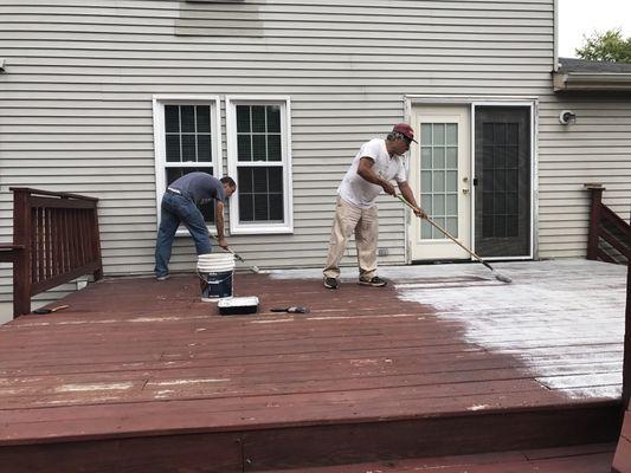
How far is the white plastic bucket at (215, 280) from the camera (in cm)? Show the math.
Endpoints: (215, 252), (215, 302)
Actual span ≈ 38.5 cm
Span in the image = 302 − 252 = 50 px
Focal length ≈ 550 px
Distance = focal length × actual span / span in the image = 550 × 38.5 / 50 = 423.5 cm
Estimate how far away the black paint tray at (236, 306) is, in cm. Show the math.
Endpoints: (217, 306), (259, 304)
Actual span ≈ 29.5 cm
Span in the image = √((259 − 217)² + (306 − 304)²) = 42 px
Distance = focal length × actual span / span in the image = 550 × 29.5 / 42 = 386.3 cm
